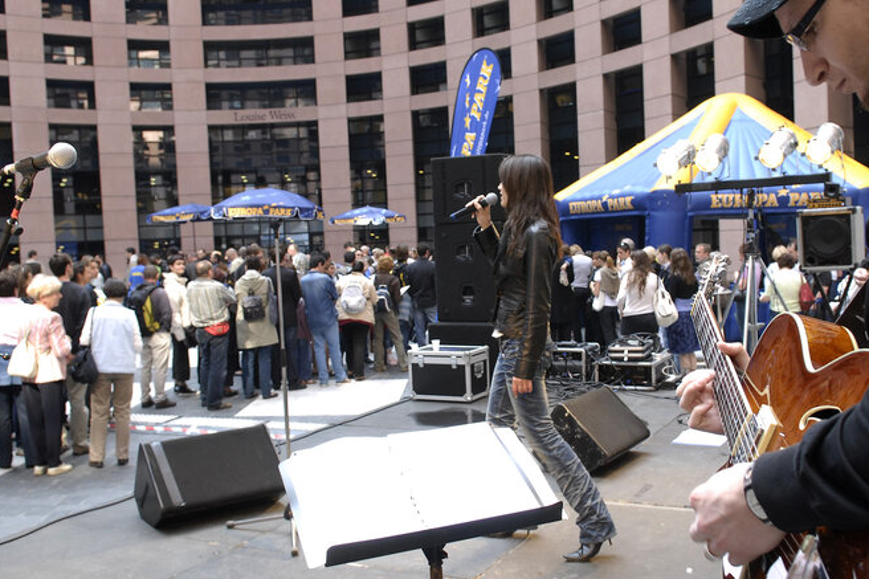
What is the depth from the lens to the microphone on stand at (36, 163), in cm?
371.9
